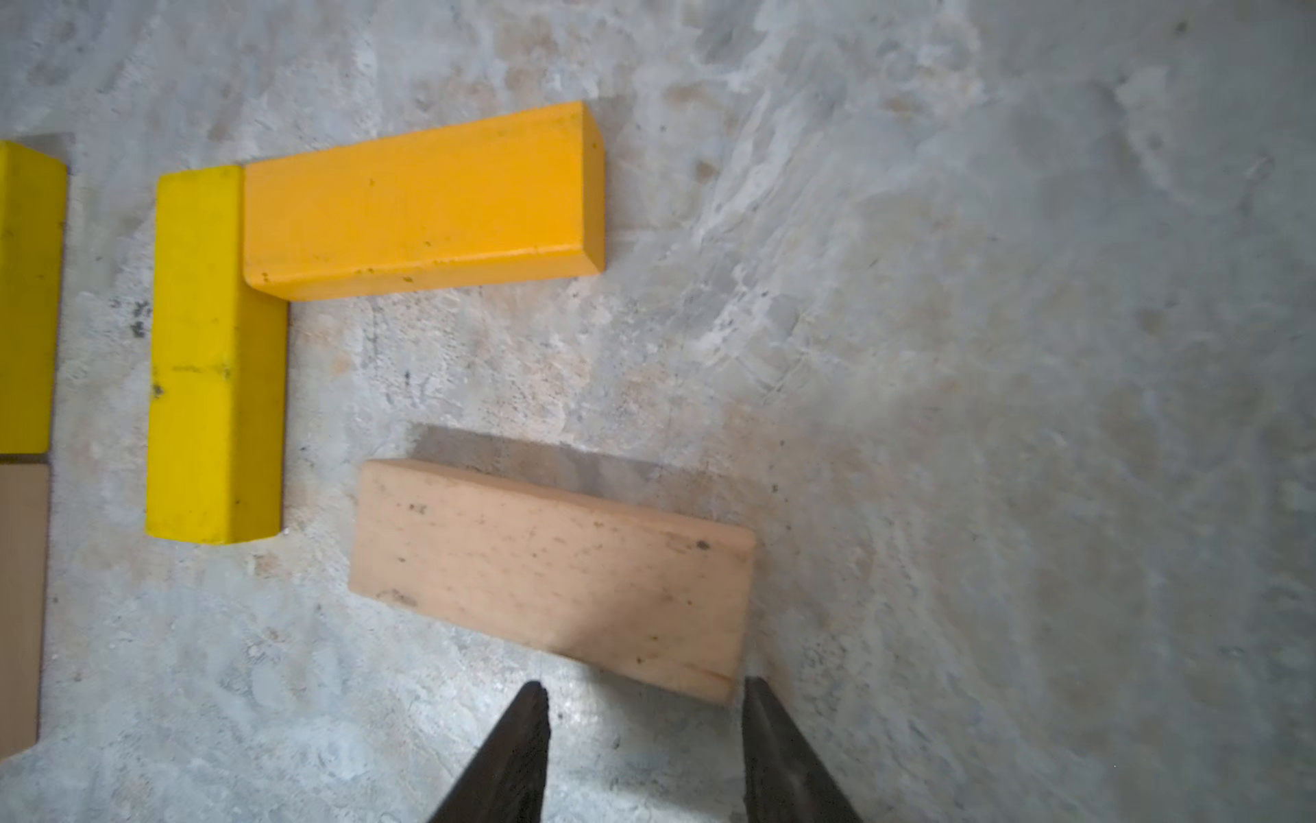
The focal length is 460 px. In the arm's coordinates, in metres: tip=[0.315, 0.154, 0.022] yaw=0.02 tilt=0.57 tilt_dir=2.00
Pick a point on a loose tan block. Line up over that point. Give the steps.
Loose tan block: pixel (556, 570)
Spot straight below the gripper: (654, 672)
Offset right in the picture ~ -0.017 m
Offset up in the picture ~ 0.024 m
Picture right, in the arm's axes = (cos(yaw), sin(yaw)) = (cos(0.02), sin(0.02)) = (1.000, 0.020)
Picture up, in the arm's axes = (-sin(yaw), cos(yaw)) = (-0.020, 1.000)
Move = offset right * picture right + offset up * picture up = -0.017 * (1.000, 0.020) + 0.024 * (-0.020, 1.000) = (-0.017, 0.024) m
Goal = tip + move = (0.315, 0.154) + (-0.017, 0.024) = (0.298, 0.178) m
Distance to move = sqrt((-0.017)**2 + 0.024**2) = 0.029 m
Lined up already (within 0.02 m)? 0.029 >= 0.02, so no
